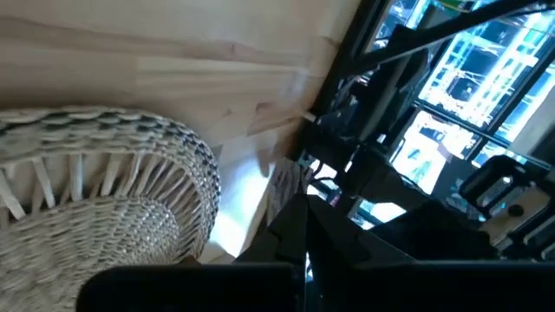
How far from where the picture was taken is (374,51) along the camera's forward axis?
43.5cm

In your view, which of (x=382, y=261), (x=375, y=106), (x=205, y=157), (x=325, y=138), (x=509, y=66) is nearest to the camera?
(x=382, y=261)

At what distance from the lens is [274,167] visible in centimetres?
49.2

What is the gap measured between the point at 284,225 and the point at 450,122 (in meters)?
3.708

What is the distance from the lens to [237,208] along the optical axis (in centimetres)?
43.8

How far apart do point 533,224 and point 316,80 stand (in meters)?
0.336

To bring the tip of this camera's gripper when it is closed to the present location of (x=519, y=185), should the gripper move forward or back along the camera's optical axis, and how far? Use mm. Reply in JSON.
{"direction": "forward", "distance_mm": 44}

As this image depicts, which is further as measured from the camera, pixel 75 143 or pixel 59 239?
pixel 59 239

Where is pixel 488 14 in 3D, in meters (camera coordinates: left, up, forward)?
(-0.263, 0.185, 0.363)

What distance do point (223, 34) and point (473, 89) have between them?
11.931 feet

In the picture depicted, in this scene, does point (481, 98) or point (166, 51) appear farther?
point (481, 98)

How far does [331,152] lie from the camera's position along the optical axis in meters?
0.502

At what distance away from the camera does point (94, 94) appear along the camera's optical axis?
0.493 ft

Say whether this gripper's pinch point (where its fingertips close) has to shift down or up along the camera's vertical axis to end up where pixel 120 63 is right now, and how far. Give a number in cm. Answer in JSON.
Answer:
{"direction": "up", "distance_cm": 7.0}

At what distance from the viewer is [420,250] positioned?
0.494ft

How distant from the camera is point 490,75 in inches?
118.40

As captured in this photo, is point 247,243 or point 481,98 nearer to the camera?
point 247,243

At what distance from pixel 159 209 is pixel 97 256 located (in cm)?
5.7

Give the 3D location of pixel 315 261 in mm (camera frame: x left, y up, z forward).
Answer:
(-10, -33, 90)

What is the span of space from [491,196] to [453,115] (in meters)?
3.587

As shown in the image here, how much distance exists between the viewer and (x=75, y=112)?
14.1 centimetres

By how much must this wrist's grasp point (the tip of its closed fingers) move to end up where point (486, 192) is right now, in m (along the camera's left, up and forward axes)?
(-0.108, -0.002, 0.057)

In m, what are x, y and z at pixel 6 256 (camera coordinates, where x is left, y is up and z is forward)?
(0.147, -0.052, 0.150)

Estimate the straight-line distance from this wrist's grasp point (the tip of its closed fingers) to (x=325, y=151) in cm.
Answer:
40.3

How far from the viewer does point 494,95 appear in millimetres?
3019

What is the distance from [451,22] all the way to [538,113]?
332.2cm

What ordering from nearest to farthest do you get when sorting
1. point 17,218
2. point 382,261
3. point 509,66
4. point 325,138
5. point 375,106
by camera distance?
1. point 382,261
2. point 17,218
3. point 325,138
4. point 375,106
5. point 509,66
